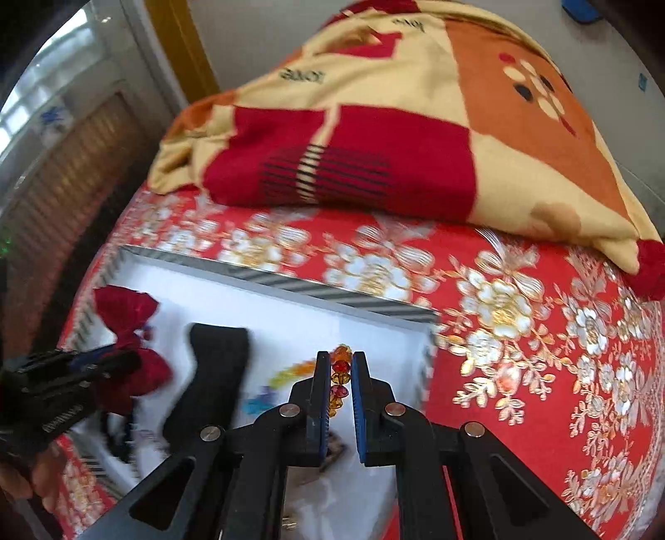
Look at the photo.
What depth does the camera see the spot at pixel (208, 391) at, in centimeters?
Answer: About 13.9 centimeters.
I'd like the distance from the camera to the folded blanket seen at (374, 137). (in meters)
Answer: Around 0.192 meters.
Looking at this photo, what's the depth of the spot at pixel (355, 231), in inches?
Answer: It's about 8.6 inches away.
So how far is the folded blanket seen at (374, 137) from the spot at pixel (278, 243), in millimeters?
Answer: Roughly 129 millimeters.
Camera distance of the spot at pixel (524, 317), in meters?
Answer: Approximately 0.164 meters.
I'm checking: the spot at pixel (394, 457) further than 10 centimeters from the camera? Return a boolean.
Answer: False
